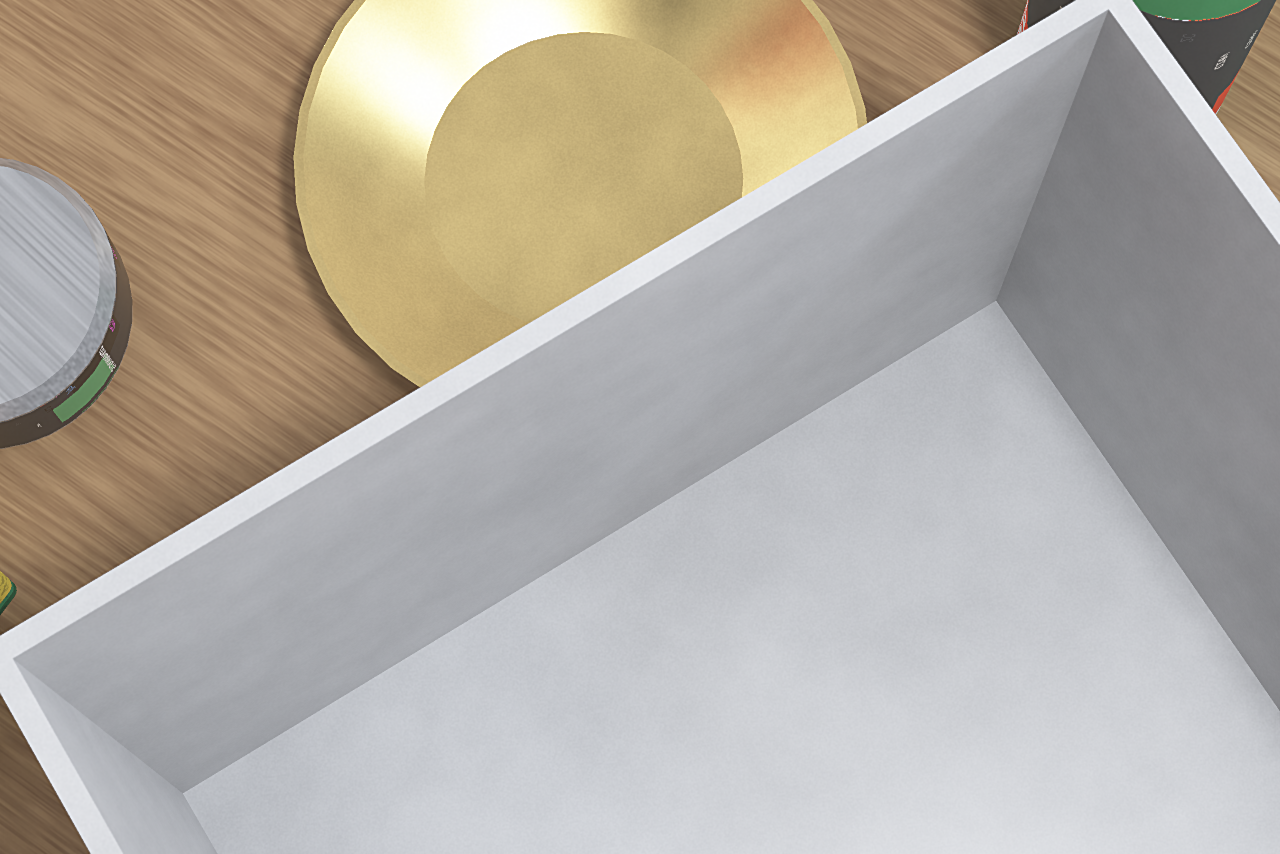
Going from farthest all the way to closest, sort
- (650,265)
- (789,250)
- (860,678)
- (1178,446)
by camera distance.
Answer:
(860,678) > (1178,446) > (789,250) > (650,265)

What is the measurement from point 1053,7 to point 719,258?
0.195 m

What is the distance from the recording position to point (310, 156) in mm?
826

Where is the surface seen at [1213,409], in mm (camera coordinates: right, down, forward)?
(151, -5, 708)

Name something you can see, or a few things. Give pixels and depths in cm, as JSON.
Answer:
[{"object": "plate", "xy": [541, 150], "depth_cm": 84.7}]

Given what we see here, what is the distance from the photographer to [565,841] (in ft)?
2.592

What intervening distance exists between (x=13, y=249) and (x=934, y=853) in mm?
327

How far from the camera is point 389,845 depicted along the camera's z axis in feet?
2.592

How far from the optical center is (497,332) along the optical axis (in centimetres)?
82.7

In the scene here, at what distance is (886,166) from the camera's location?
635mm

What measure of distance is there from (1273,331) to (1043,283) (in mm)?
146

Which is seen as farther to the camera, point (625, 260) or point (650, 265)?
point (625, 260)

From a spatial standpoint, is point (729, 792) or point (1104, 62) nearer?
point (1104, 62)

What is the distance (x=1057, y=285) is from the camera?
0.770 m

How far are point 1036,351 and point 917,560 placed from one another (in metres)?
0.075

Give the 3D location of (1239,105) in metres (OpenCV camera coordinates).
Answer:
(0.190, -0.102, 0.853)

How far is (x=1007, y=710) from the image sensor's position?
79.9 cm

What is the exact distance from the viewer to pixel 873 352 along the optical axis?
80.0cm
